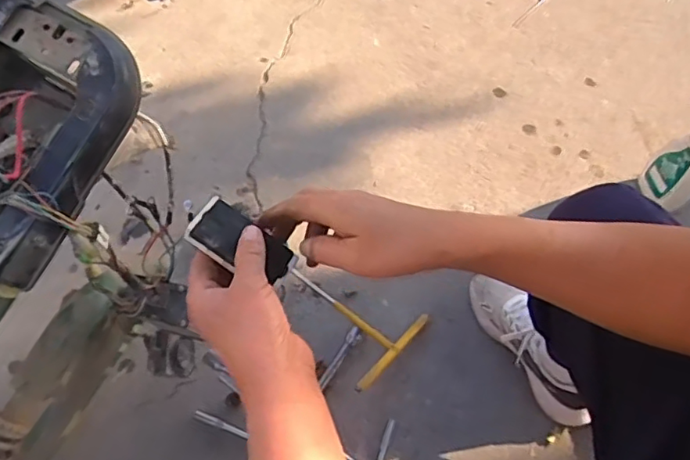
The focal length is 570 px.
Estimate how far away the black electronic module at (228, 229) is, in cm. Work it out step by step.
Endpoints: (195, 214), (284, 276)
Actual size ≈ 8.4 cm
Apparent size = √((284 - 195)² + (276 - 214)²) = 108 px
Distance = focal length · actual size / apparent size = 570 · 8.4 / 108 = 44.3 cm
